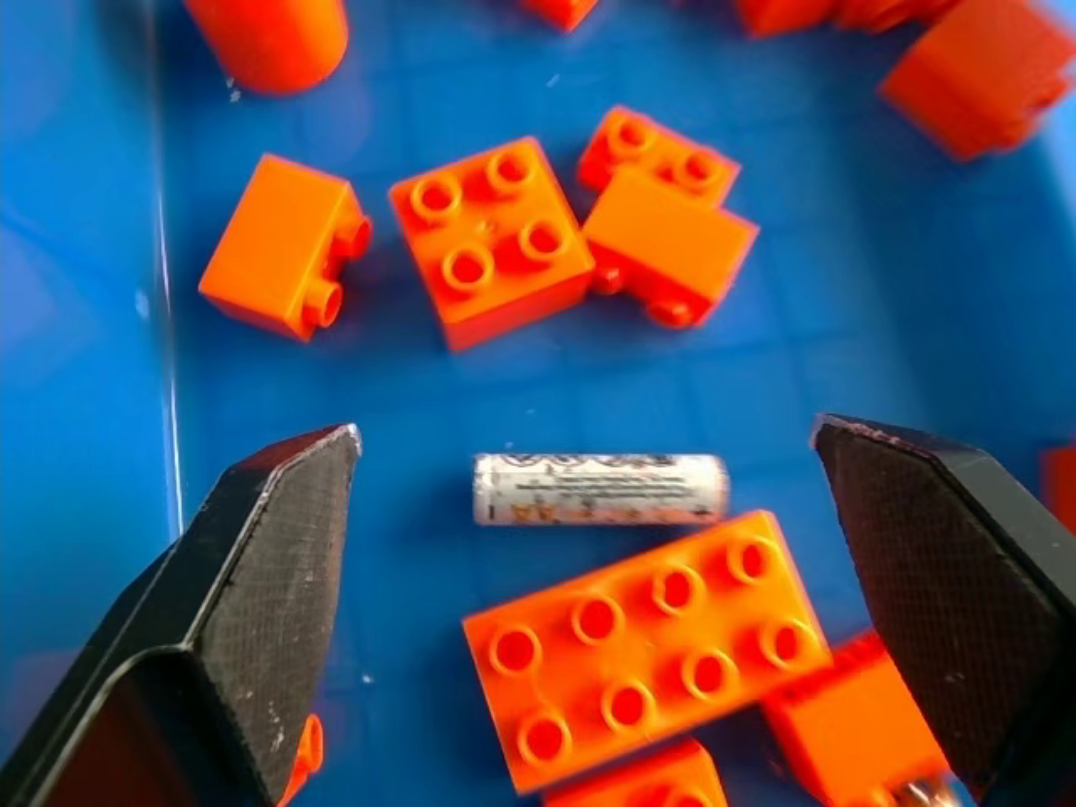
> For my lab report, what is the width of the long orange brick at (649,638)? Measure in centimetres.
Around 3.0 centimetres across.
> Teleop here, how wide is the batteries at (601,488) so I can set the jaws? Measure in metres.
I'd say 0.013 metres.
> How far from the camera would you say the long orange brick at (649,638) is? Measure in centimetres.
11.7 centimetres from the camera.
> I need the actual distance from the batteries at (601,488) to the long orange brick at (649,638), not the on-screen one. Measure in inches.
About 1.1 inches.
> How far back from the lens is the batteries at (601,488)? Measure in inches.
It's about 4.8 inches away.
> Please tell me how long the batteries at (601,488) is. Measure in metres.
I'd put the batteries at (601,488) at 0.047 metres.
